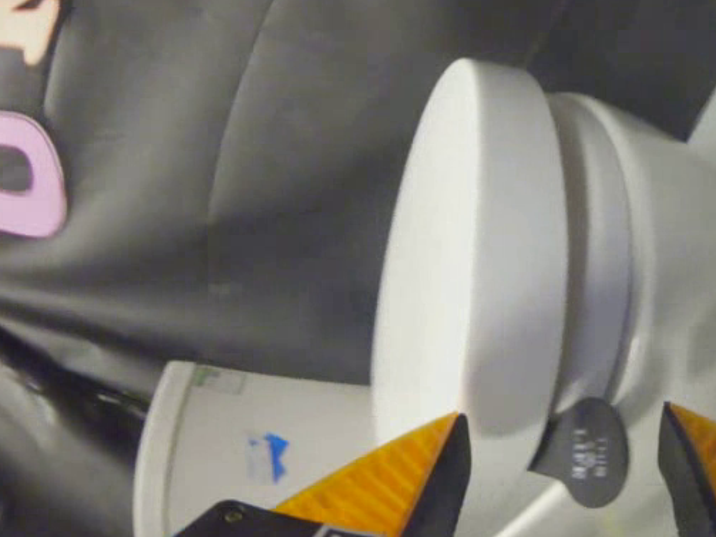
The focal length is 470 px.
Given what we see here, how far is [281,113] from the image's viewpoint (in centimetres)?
63.5

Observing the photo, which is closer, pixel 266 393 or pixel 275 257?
pixel 266 393

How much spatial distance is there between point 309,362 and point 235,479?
1.628 ft

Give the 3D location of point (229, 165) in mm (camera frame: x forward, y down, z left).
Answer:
(691, -168, 208)

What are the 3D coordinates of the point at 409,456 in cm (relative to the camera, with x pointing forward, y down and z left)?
(12.6, 6.2, -1.0)

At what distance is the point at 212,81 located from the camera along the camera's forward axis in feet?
2.02

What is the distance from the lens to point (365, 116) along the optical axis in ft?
2.05

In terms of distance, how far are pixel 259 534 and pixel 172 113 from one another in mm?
702

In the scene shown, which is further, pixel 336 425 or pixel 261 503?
pixel 336 425

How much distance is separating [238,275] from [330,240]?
0.632 ft

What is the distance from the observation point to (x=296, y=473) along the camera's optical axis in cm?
45.6

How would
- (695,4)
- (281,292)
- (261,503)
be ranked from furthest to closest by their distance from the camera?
1. (281,292)
2. (695,4)
3. (261,503)

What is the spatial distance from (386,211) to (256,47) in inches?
13.55

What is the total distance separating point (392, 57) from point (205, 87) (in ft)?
0.92

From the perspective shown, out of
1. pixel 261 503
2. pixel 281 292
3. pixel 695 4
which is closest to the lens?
pixel 261 503

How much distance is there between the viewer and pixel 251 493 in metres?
0.42

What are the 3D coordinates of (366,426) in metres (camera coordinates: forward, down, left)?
(0.515, 0.204, 0.004)

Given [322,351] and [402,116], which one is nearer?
[402,116]

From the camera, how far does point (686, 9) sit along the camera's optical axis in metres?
0.47

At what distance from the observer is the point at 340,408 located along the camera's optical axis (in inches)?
21.28

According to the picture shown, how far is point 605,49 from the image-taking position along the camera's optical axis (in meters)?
0.52

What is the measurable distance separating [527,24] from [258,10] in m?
0.38

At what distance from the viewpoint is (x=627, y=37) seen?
506 mm
